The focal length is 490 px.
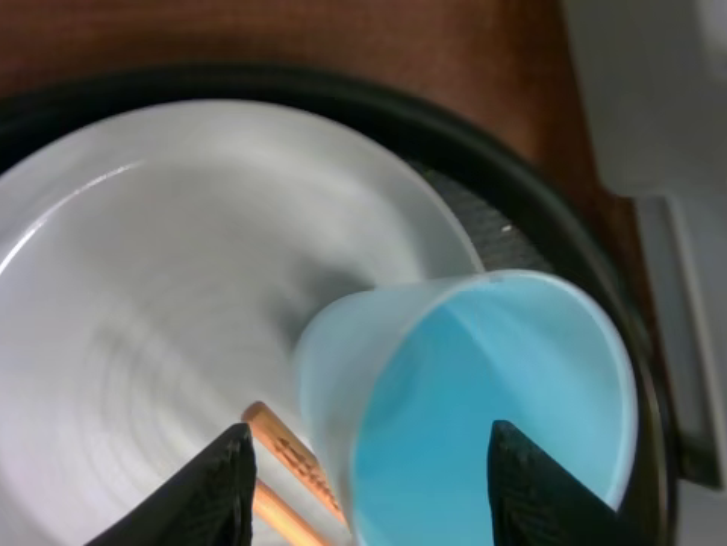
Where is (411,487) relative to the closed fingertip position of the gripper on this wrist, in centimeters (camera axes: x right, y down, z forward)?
(1.3, 3.0, 5.1)

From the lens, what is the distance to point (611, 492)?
0.119 meters

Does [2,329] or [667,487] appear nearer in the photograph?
[2,329]

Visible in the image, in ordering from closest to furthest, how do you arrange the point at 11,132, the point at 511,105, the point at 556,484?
1. the point at 556,484
2. the point at 11,132
3. the point at 511,105

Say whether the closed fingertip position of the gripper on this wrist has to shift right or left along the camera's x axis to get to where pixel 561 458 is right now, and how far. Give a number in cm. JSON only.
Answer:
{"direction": "right", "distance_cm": 5.2}

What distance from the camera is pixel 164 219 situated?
0.531 feet

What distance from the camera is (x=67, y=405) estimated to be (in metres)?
0.154

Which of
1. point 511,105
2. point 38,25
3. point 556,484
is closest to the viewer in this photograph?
point 556,484

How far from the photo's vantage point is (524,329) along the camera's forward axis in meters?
0.137

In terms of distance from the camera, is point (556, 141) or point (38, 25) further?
point (556, 141)

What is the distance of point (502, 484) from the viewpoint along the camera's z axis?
0.275ft

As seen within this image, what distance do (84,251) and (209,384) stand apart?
0.058m

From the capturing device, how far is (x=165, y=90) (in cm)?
15.0

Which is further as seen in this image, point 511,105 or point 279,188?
point 511,105

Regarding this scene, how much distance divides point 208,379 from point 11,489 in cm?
6.3

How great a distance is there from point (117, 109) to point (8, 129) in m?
0.028

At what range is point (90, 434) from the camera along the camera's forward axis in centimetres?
15.6

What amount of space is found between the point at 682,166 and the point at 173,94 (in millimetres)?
198

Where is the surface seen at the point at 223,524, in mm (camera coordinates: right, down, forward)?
(-22, 40, 78)

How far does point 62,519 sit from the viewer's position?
6.05 inches

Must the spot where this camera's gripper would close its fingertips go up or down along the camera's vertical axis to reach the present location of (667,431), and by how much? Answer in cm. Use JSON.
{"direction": "down", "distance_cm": 4.2}

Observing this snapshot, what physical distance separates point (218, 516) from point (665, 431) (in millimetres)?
230

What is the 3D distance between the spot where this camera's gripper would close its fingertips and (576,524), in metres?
0.044

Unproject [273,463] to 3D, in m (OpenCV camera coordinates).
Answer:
(-0.026, 0.055, 0.143)

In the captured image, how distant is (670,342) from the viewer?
242 millimetres

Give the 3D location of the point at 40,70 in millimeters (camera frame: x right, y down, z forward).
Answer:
(-102, -64, 156)

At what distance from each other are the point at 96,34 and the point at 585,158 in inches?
8.31
